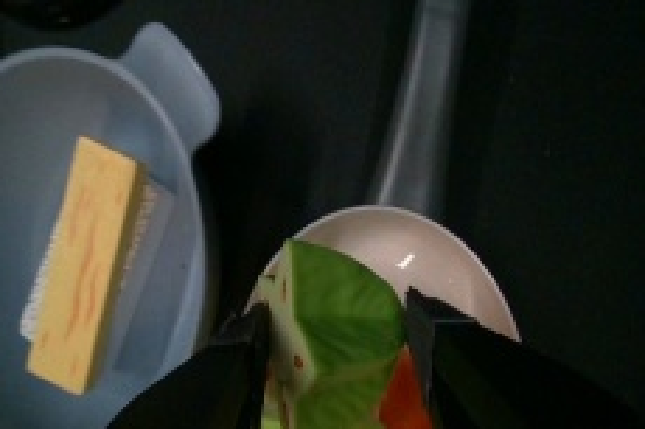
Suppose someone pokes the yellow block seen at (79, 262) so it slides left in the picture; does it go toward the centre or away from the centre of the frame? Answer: away from the centre
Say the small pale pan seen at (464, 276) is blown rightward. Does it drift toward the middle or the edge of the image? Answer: the edge
